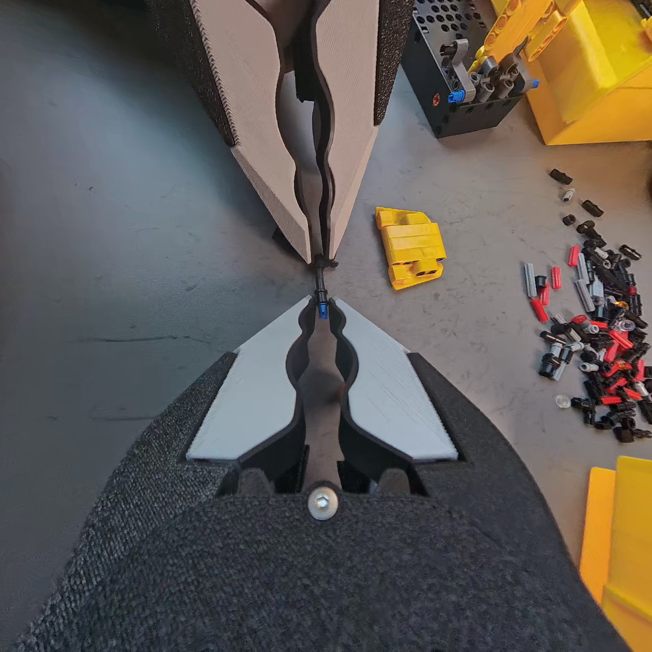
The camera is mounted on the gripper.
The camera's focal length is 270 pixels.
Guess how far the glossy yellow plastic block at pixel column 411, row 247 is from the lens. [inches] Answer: 6.6
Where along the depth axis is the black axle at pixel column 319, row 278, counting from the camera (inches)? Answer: 6.0
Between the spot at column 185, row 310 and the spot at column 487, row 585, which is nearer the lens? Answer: spot at column 487, row 585
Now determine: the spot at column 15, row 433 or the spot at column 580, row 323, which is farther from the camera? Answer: spot at column 580, row 323
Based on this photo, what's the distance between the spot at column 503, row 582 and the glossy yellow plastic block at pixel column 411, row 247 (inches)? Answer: 6.1
